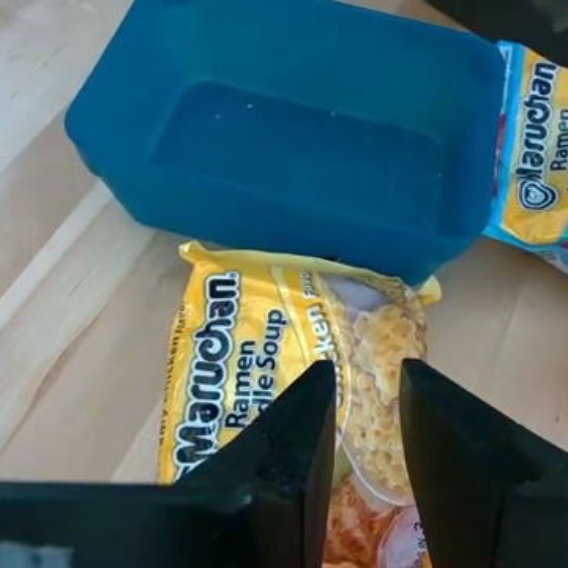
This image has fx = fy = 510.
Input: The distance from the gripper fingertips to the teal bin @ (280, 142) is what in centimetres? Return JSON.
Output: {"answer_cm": 22.3}
